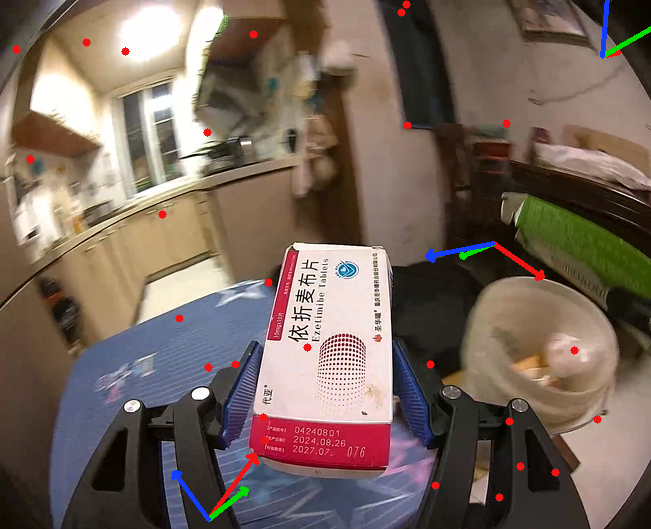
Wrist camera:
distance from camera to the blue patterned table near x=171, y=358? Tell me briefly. Depth: 0.38 metres.
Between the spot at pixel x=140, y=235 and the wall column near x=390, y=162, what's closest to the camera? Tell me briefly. The wall column near x=390, y=162 is closer.
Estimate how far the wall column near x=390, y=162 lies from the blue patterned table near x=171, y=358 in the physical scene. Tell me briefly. Looks like 1.14 metres.
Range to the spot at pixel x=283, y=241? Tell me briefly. It's 1.24 metres away.
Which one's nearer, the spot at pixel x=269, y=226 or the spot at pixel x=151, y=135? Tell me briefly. The spot at pixel x=269, y=226.
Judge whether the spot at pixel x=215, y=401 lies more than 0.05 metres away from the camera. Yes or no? yes
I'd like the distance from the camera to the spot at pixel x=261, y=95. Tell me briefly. About 1.38 metres.
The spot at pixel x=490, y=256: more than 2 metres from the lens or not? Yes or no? no
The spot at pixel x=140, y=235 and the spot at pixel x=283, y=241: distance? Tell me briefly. 1.82 metres
